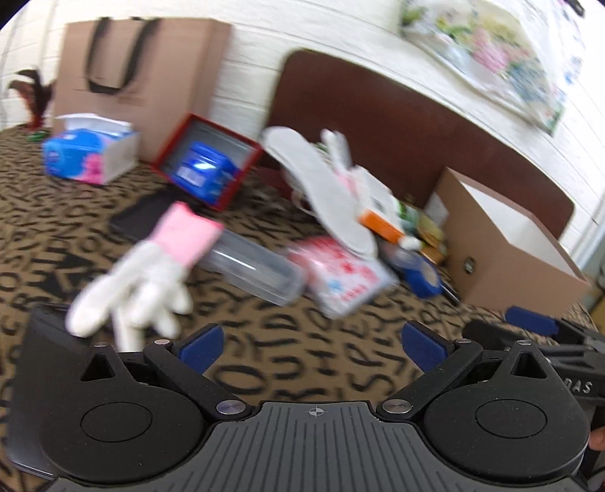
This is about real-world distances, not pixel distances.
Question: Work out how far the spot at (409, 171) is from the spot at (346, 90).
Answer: approx. 20.4 cm

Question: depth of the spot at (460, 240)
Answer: approx. 42.2 cm

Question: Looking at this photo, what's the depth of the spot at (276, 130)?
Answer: approx. 37.8 cm

